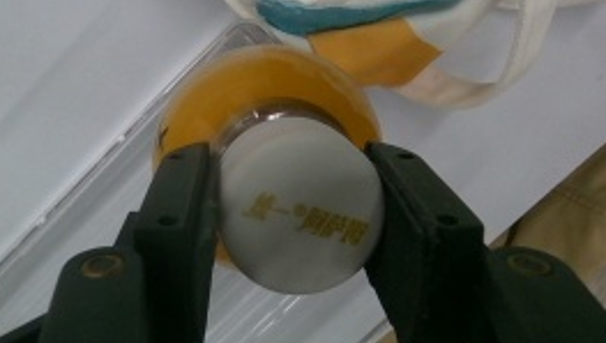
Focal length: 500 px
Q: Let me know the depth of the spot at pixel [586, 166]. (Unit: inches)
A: around 17.2 in
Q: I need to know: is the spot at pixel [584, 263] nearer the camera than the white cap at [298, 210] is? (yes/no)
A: no
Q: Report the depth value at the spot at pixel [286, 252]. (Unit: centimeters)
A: around 9.0 cm
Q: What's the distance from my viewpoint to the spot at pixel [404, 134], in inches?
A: around 12.4 in
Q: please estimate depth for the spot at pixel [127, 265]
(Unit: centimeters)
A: around 6.8 cm
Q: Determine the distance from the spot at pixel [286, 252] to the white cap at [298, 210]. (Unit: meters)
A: around 0.008 m
